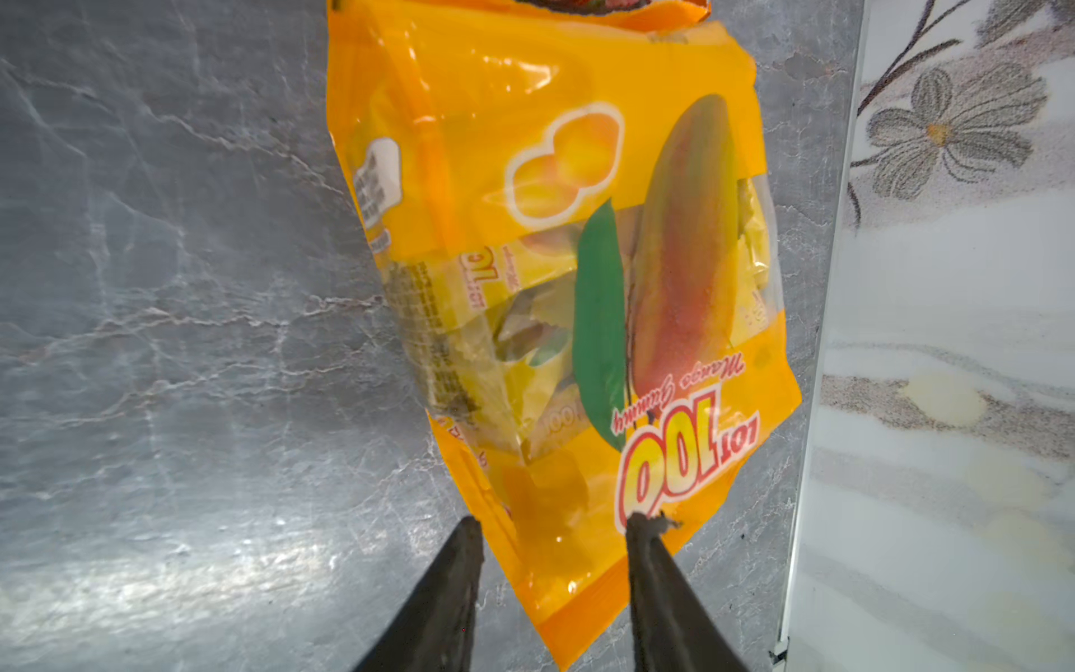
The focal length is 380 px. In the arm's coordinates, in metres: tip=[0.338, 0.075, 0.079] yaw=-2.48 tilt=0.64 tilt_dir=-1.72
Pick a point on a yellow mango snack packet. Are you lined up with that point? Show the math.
Yellow mango snack packet: pixel (550, 148)
Spot straight below the gripper: (537, 528)
Error right in the image ≈ -0.002 m
Error up in the image ≈ 0.087 m
Image right, in the arm's axes = (cos(yaw), sin(yaw)) = (cos(-2.48), sin(-2.48)) = (-0.789, -0.614)
Image up, in the arm's axes = (-sin(yaw), cos(yaw)) = (0.614, -0.789)
Move = error right × image right + error up × image up = -0.002 × (-0.789, -0.614) + 0.087 × (0.614, -0.789) = (0.055, -0.067) m
New position = tip + move = (0.338, 0.075) + (0.055, -0.067) = (0.393, 0.008) m
Length of the move = √(0.055² + (-0.067)²) = 0.087 m
Lined up (within 0.02 m)? 0.087 ≥ 0.02, so no
